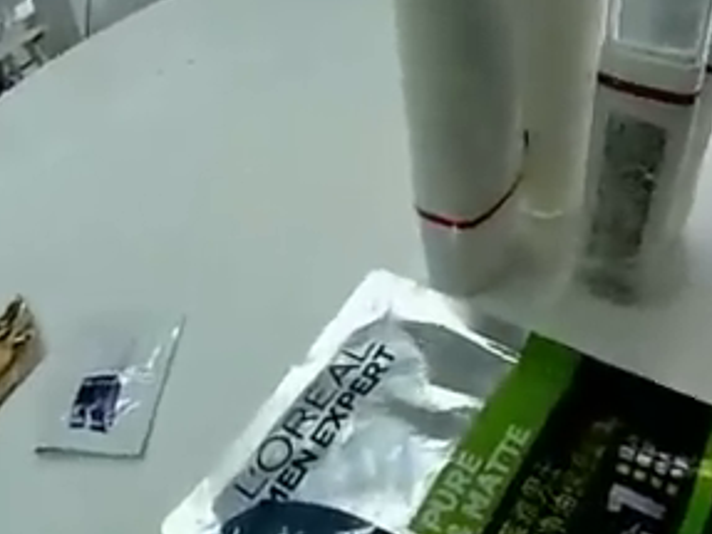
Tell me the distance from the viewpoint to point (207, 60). 47 cm or so.
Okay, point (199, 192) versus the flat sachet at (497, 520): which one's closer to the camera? The flat sachet at (497, 520) is closest.
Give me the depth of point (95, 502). Its depth is about 16 cm.
